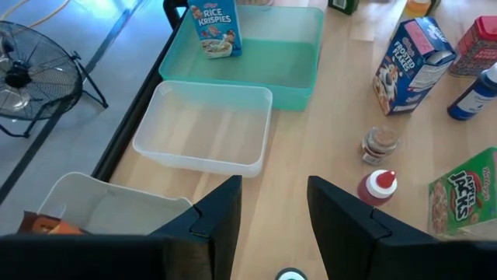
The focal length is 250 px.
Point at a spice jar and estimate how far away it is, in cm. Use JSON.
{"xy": [380, 141], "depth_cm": 32.4}
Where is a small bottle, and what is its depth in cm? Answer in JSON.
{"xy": [377, 187], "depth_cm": 26.0}
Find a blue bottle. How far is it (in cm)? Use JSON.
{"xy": [480, 92], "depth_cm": 33.6}
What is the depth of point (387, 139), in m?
0.32
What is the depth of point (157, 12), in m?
2.03
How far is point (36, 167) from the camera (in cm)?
141.4
